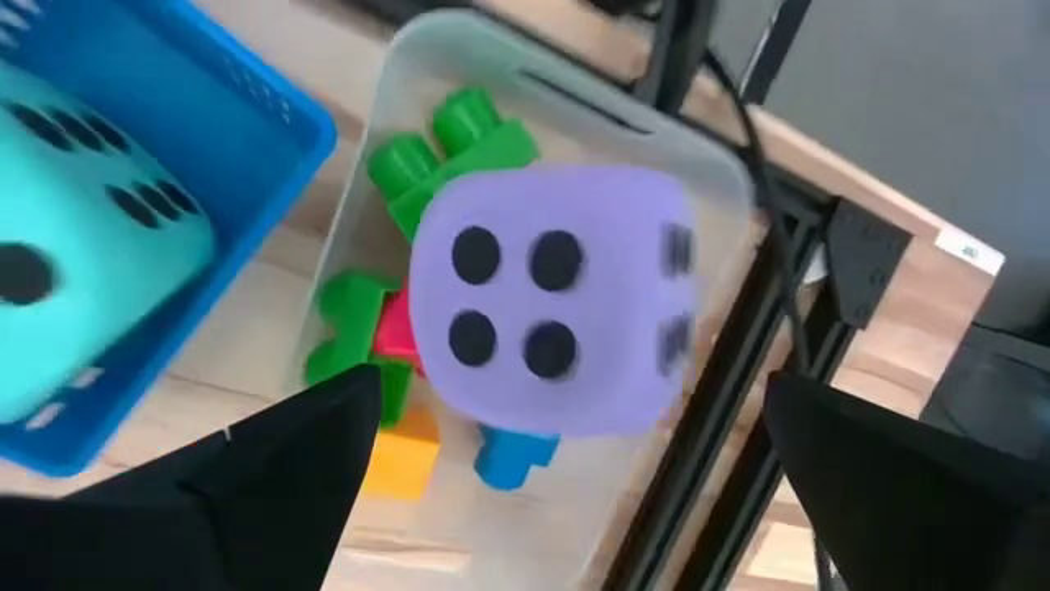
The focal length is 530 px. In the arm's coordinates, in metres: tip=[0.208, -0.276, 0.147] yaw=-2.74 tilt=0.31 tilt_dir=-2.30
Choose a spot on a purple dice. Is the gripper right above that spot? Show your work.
Purple dice: at (550, 319)
Where the gripper would land: (516, 324)
Error right in the picture: about 0.008 m
Error up in the picture: about 0.003 m
Picture right, in the arm's axes = (cos(yaw), sin(yaw)) = (cos(-2.74), sin(-2.74)) = (-0.920, -0.391)
Picture up, in the arm's axes = (-sin(yaw), cos(yaw)) = (0.391, -0.920)
Move = error right * picture right + error up * picture up = 0.008 * (-0.920, -0.391) + 0.003 * (0.391, -0.920) = (-0.006, -0.006) m
Target = tip + move = (0.208, -0.276) + (-0.006, -0.006) = (0.202, -0.282) m
Length of the move = sqrt((-0.006)^2 + (-0.006)^2) = 0.008 m
Lined up (within 0.02 m)? 0.008 < 0.02, so yes
